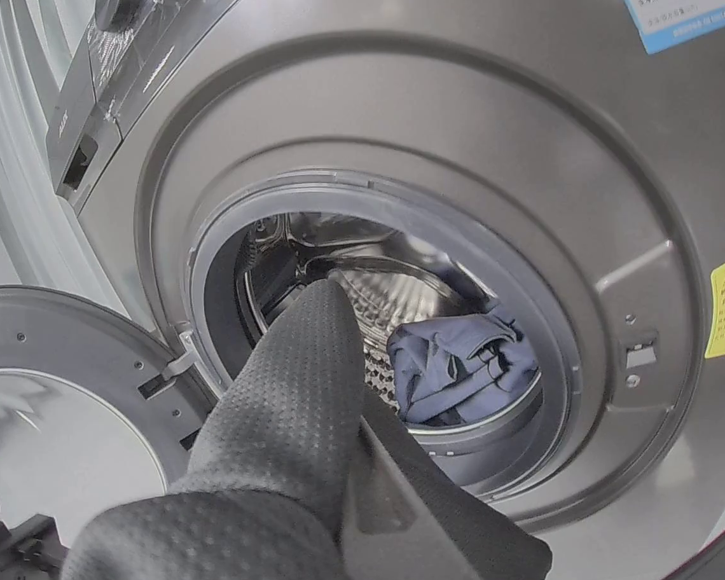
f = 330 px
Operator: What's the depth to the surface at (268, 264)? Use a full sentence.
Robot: In this image, the depth of the surface at (268, 264) is roughly 21in.
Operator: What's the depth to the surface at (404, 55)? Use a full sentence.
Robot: In this image, the depth of the surface at (404, 55) is roughly 5in.
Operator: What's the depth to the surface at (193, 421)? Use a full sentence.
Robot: In this image, the depth of the surface at (193, 421) is roughly 13in.
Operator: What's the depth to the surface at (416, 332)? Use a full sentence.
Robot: In this image, the depth of the surface at (416, 332) is roughly 18in.
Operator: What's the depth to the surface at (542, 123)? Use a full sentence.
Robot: In this image, the depth of the surface at (542, 123) is roughly 5in.
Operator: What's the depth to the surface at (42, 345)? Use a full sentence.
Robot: In this image, the depth of the surface at (42, 345) is roughly 10in.
